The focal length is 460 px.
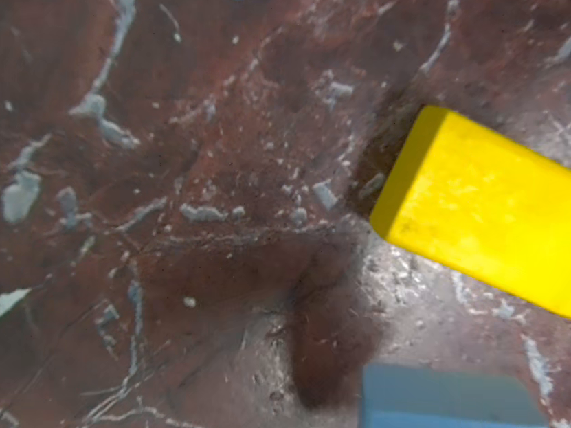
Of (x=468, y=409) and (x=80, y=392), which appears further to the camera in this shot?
(x=80, y=392)

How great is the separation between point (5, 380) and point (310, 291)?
3.40 inches

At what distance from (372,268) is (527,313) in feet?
0.159

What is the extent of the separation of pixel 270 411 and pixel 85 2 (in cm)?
10.8

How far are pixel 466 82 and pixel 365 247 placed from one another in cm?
4.5

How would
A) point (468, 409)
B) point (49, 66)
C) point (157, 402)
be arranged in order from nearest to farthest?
1. point (468, 409)
2. point (49, 66)
3. point (157, 402)

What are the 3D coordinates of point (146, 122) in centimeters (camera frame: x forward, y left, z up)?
(11.0, 3.3, 2.0)

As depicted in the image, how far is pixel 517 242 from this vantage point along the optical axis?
111 millimetres

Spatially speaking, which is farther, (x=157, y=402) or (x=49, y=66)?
(x=157, y=402)

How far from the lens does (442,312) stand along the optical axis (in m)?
0.130

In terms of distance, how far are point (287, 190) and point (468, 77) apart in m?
0.050

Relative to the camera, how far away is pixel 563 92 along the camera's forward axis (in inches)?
4.76

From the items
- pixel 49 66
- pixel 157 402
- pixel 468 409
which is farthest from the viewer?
pixel 157 402

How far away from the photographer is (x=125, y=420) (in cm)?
12.6

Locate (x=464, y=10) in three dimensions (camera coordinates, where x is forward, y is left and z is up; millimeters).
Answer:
(114, -41, 43)

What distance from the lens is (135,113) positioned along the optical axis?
0.358 feet

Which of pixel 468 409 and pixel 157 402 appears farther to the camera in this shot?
pixel 157 402

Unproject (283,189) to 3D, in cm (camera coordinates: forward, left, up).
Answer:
(11.7, 0.1, 0.5)

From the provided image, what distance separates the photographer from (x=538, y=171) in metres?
0.108

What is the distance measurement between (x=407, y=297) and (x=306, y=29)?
0.228 feet

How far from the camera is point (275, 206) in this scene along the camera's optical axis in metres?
0.118

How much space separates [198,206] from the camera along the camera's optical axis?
0.379 feet

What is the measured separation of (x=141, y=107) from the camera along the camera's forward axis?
0.358 ft
